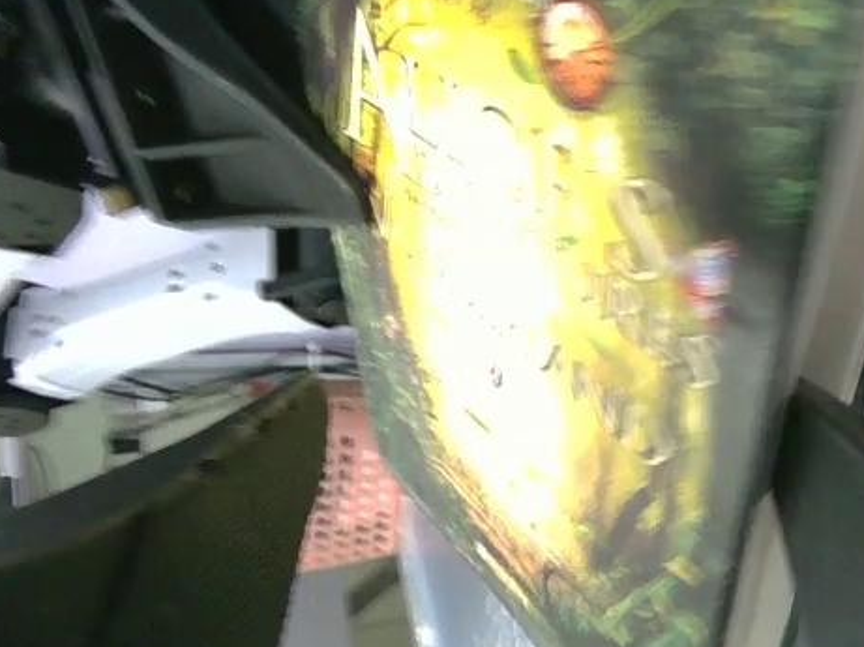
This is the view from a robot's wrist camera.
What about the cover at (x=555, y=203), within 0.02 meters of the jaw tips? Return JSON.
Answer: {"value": false}
